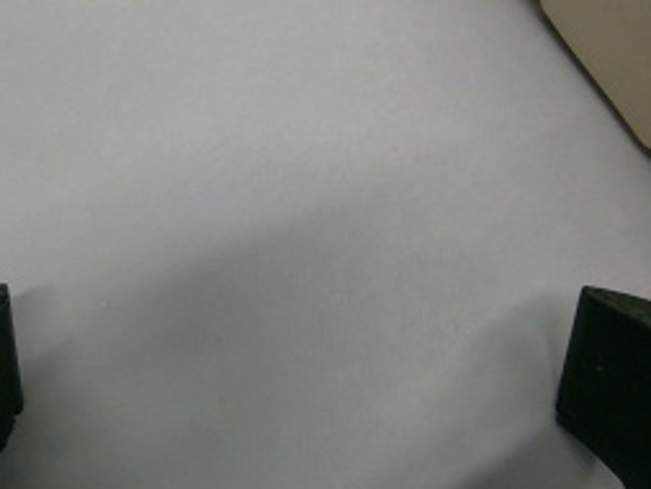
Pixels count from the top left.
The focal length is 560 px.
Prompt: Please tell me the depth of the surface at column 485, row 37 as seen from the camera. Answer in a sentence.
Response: The z-distance from the camera to the surface at column 485, row 37 is 0.152 metres.

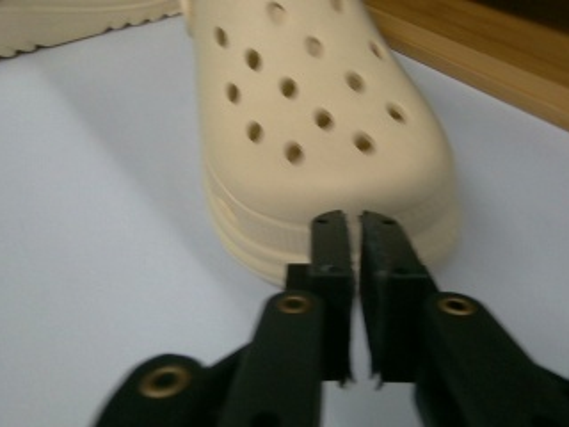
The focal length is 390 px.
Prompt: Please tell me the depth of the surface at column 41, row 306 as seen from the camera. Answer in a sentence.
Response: The z-distance from the camera to the surface at column 41, row 306 is 0.189 metres.

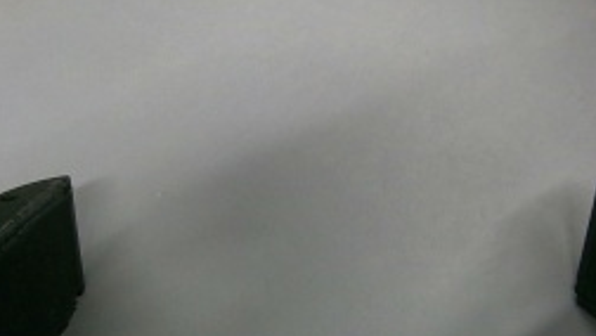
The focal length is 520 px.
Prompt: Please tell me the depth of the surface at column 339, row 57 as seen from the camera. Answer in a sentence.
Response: The z-distance from the camera to the surface at column 339, row 57 is 0.127 metres.

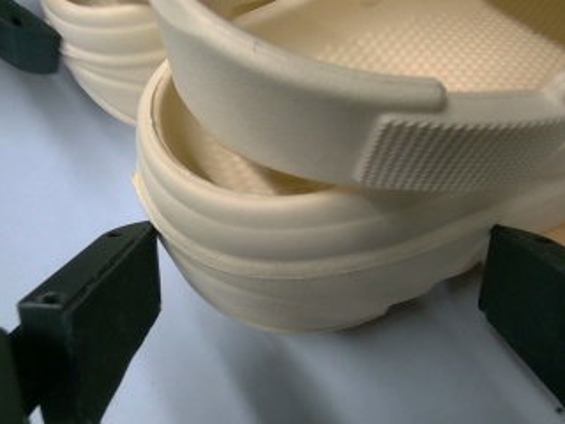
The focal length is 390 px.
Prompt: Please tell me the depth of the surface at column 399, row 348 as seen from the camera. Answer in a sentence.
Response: The z-distance from the camera to the surface at column 399, row 348 is 0.122 metres.

